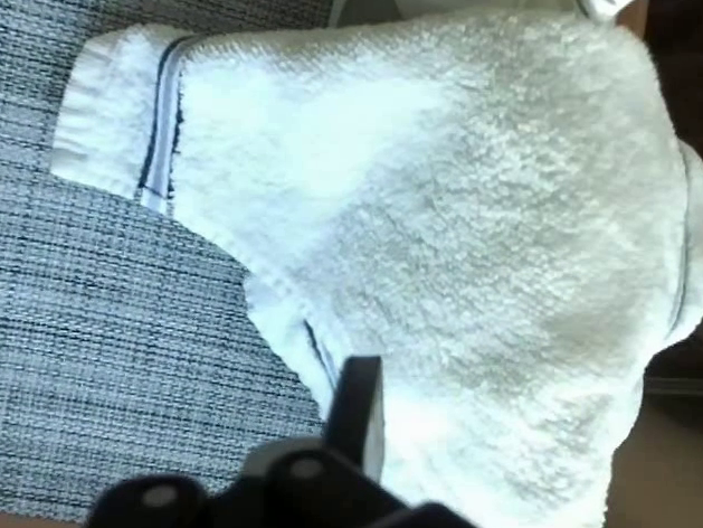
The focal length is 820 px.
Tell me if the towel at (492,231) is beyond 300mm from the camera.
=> no
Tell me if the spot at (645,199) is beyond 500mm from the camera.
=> no
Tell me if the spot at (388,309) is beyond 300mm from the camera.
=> no
